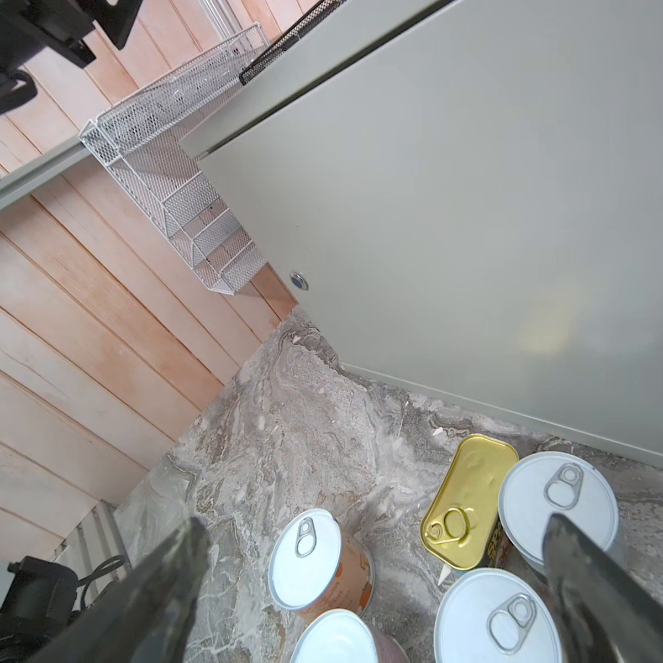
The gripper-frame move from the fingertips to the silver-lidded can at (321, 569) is 3.8 cm to the left, 21.9 cm down and 12.6 cm forward.
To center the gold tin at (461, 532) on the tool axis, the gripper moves 7.1 cm to the right and 17.3 cm down.
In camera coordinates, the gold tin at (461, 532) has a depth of 28.3 cm.
